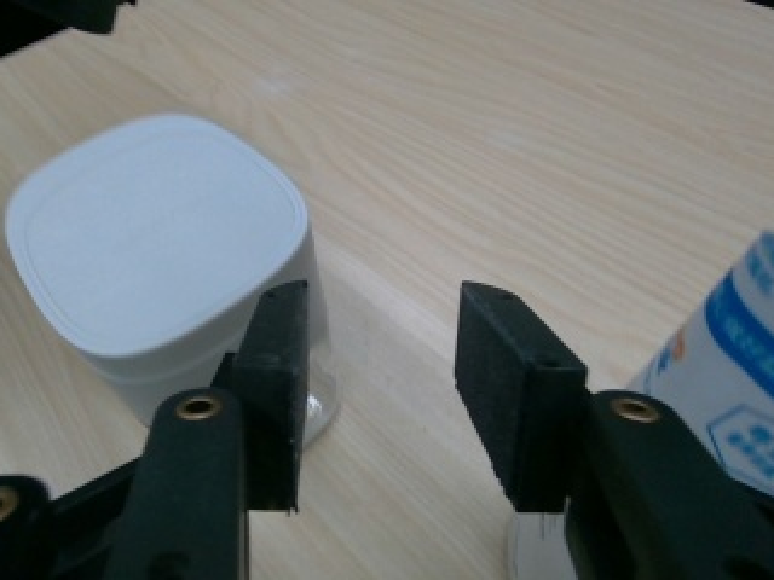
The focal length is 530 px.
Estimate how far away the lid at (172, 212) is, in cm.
14.2
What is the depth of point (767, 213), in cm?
27.7
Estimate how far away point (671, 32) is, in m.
0.39
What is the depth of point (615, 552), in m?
0.06
